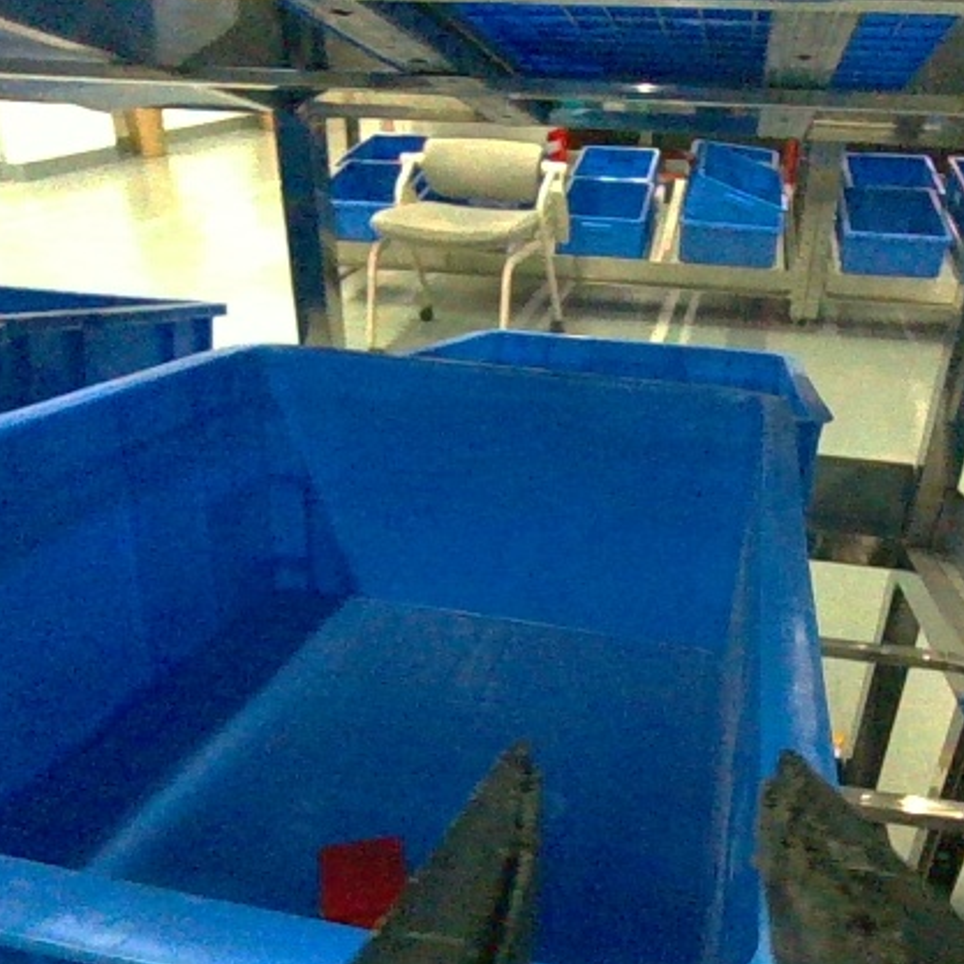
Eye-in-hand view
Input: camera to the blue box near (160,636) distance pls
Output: 0.488 m
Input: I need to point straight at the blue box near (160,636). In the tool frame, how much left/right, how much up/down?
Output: Left 0.228 m, then down 0.207 m
